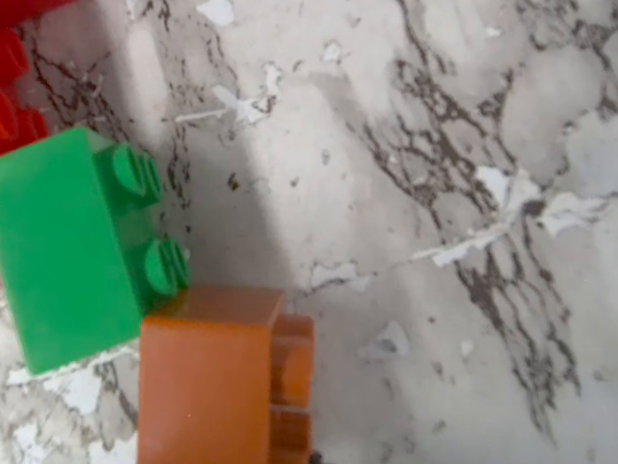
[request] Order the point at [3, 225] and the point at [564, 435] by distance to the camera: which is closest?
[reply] point at [3, 225]
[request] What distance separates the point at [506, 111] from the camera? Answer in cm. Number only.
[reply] 12.3
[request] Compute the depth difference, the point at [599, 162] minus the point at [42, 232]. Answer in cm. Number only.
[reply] 4.1
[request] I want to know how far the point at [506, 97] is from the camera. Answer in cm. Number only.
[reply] 12.3
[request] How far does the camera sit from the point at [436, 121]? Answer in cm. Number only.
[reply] 12.2
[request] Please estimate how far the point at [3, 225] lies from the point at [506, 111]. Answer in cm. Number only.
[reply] 9.4
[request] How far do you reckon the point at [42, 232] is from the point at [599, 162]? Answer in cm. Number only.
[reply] 10.2
